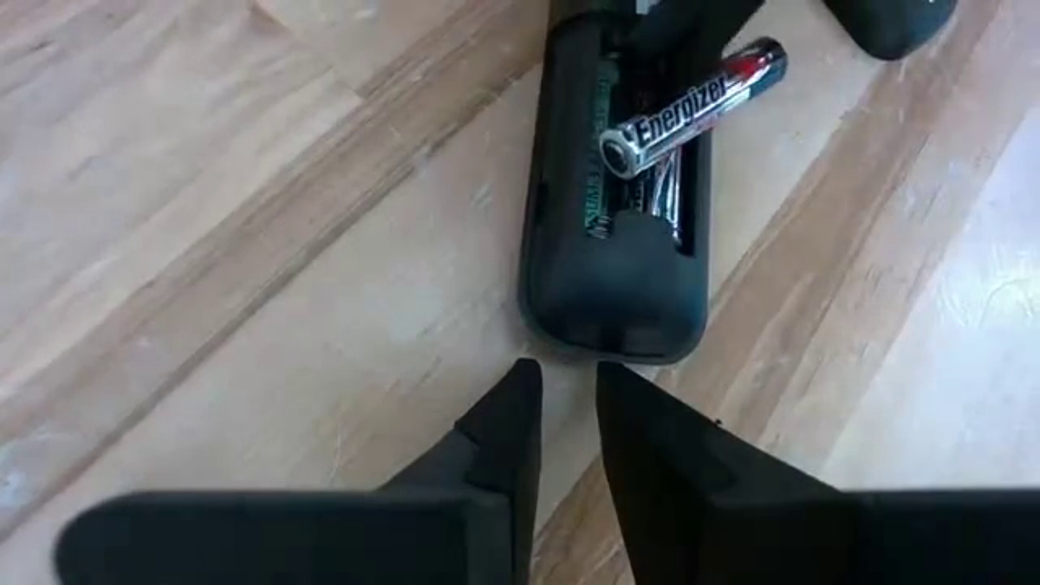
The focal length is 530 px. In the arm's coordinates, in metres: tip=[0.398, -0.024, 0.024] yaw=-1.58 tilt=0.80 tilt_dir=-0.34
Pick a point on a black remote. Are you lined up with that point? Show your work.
Black remote: pixel (616, 309)
Going straight down, the gripper lands at: (569, 390)
Gap right in the picture ≈ 0.003 m
Gap up in the picture ≈ 0.013 m
Picture right, in the arm's axes = (cos(yaw), sin(yaw)) = (cos(-1.58), sin(-1.58)) = (-0.009, -1.000)
Picture up, in the arm's axes = (-sin(yaw), cos(yaw)) = (1.000, -0.009)
Move = gap right × picture right + gap up × picture up = 0.003 × (-0.009, -1.000) + 0.013 × (1.000, -0.009) = (0.013, -0.003) m
Goal = tip + move = (0.398, -0.024) + (0.013, -0.003) = (0.411, -0.027) m
Length of the move = √(0.013² + (-0.003)²) = 0.013 m
Lined up (within 0.02 m)? 0.013 < 0.02, so yes
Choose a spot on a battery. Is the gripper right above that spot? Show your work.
Battery: pixel (691, 104)
Going straight down, the gripper lands at: (569, 390)
Gap right in the picture ≈ 0.014 m
Gap up in the picture ≈ 0.052 m
Picture right, in the arm's axes = (cos(yaw), sin(yaw)) = (cos(-1.58), sin(-1.58)) = (-0.009, -1.000)
Picture up, in the arm's axes = (-sin(yaw), cos(yaw)) = (1.000, -0.009)
Move = gap right × picture right + gap up × picture up = 0.014 × (-0.009, -1.000) + 0.052 × (1.000, -0.009) = (0.052, -0.014) m
Goal = tip + move = (0.398, -0.024) + (0.052, -0.014) = (0.450, -0.038) m
Length of the move = √(0.052² + (-0.014)²) = 0.054 m
Lined up (within 0.02 m)? 0.054 ≥ 0.02, so no
